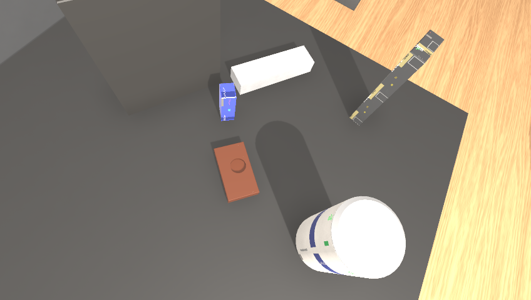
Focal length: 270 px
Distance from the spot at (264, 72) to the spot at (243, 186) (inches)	6.7
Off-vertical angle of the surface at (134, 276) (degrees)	90
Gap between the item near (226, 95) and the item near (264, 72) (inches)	0.9
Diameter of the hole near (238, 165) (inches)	0.8
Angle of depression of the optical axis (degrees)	67
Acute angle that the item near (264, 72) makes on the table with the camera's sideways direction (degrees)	27
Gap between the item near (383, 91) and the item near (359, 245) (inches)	5.9
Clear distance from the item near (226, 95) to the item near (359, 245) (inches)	6.5
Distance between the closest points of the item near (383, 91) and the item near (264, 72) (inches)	3.7
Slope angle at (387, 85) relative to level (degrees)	90
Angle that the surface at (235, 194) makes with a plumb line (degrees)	90
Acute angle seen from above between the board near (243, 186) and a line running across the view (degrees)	72
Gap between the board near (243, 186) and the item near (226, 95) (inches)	1.6
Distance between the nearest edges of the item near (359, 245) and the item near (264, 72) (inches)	7.7
